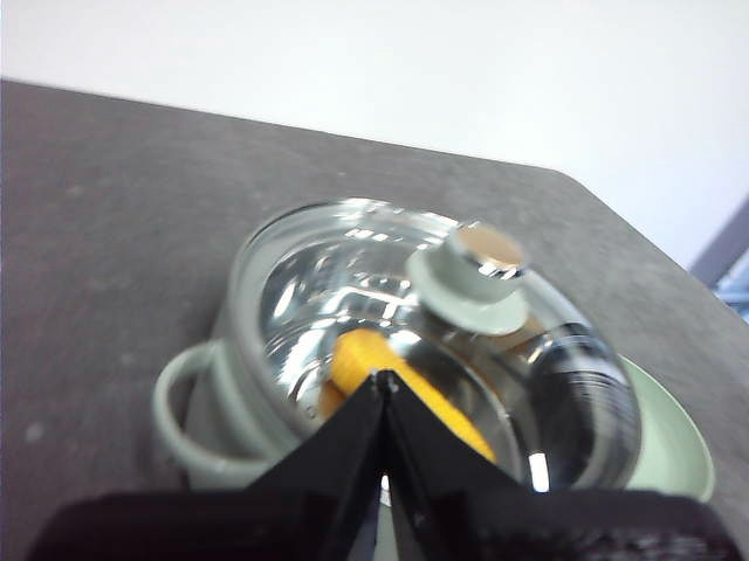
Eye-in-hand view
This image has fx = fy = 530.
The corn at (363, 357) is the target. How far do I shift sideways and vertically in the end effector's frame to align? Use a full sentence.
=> In the end effector's frame, pointing the fingers straight at the corn at (363, 357) calls for a shift of 0.5 inches left and 3.6 inches down.
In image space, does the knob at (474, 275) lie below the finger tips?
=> No.
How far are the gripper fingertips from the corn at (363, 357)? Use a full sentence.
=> Right now, the corn at (363, 357) is 8.1 inches from the gripper tips.
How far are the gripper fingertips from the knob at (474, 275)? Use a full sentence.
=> Right now, the knob at (474, 275) is 5.4 inches from the gripper tips.
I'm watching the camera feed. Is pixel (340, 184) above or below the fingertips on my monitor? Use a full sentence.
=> In the photo, pixel (340, 184) is above the fingertips.
